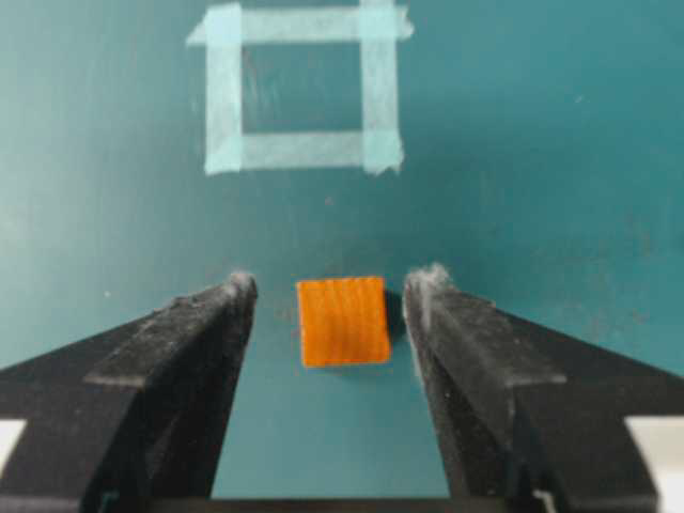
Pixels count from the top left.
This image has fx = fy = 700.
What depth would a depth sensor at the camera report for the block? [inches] 7.5 inches
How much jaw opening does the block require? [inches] 0.9 inches
